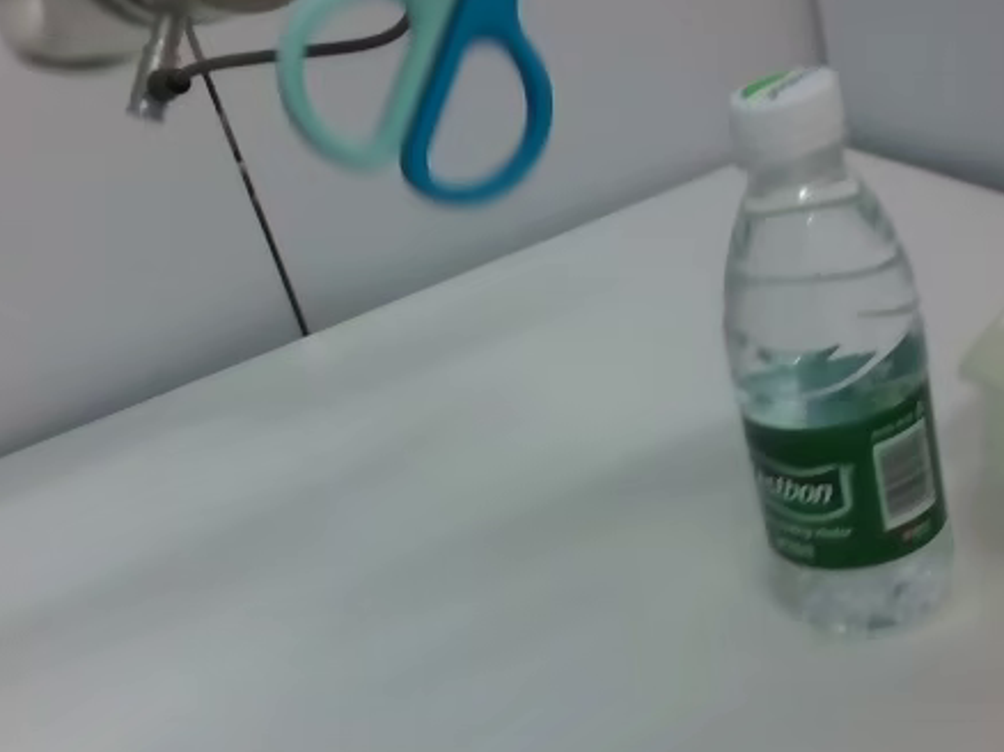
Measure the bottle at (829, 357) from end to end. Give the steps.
Physical size ≈ 18.1 cm
Edges: (773, 77), (884, 630)
Apparent size = √((884 - 773)² + (630 - 77)²) = 564 px
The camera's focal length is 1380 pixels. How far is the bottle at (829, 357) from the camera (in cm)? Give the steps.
Depth = focal length · physical size / apparent size = 1380 · 18.1 / 564 = 44.3 cm
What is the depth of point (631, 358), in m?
0.709
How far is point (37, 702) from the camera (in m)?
0.583
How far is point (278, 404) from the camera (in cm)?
78.9
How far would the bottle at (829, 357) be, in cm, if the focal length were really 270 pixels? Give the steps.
Depth = focal length · physical size / apparent size = 270 · 18.1 / 564 = 8.7 cm
